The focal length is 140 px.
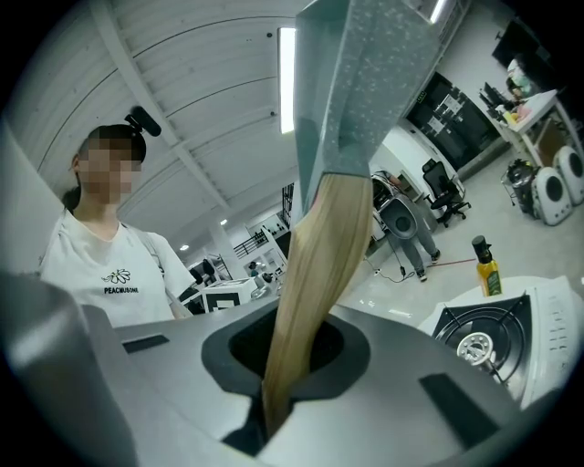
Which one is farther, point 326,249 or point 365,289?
point 365,289

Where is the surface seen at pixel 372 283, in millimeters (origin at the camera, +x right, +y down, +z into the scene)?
(1342, 851, 2069)

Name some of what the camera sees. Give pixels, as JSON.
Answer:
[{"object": "stove", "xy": [479, 333]}, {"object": "oil bottle", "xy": [489, 265]}]

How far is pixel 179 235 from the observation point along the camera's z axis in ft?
8.52

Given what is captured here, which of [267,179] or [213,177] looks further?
[267,179]

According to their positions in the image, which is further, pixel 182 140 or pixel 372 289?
pixel 372 289

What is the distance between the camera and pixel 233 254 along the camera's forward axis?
259.9 centimetres

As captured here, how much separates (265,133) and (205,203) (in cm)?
171.7

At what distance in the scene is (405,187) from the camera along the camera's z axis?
86.48 inches

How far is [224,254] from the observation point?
259.5 centimetres

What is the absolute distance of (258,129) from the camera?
65.76 inches

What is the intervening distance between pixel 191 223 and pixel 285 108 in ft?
9.37

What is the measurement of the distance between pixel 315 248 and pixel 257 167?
8.762ft

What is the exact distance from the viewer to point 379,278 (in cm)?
205.0

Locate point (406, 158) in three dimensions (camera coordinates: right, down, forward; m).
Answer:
(2.361, -1.557, 2.189)

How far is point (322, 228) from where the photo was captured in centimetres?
6.5

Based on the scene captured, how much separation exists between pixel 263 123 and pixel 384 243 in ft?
10.34

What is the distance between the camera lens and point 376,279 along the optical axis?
2.10 metres
